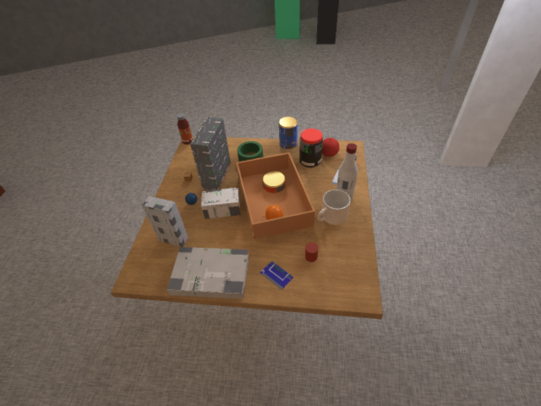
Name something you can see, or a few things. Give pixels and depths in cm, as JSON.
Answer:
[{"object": "can", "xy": [287, 133], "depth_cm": 133.7}, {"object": "jar", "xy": [310, 147], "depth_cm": 124.0}, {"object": "mug", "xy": [335, 201], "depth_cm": 116.5}, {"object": "book", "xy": [209, 272], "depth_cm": 98.8}]

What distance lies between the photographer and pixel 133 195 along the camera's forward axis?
2162 mm

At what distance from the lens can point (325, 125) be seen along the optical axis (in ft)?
8.423

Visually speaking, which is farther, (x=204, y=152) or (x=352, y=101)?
(x=352, y=101)

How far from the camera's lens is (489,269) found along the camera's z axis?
1690 millimetres

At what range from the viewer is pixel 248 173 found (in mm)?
1290

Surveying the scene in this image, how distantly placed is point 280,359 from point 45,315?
114.0cm

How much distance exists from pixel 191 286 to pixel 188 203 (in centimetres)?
33.3

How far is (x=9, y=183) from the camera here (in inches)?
90.40

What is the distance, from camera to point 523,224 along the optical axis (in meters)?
1.864

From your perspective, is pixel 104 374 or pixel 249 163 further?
pixel 104 374

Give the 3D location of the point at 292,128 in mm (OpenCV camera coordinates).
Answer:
(87, -286, 1328)

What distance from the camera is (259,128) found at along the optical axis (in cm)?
258.7

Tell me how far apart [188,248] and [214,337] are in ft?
2.177

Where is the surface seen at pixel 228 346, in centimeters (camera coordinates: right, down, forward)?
(-18.2, 62.5, 149.9)

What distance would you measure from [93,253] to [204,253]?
45.01 inches

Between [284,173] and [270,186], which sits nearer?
[270,186]

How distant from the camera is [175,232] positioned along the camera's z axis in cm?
103.8
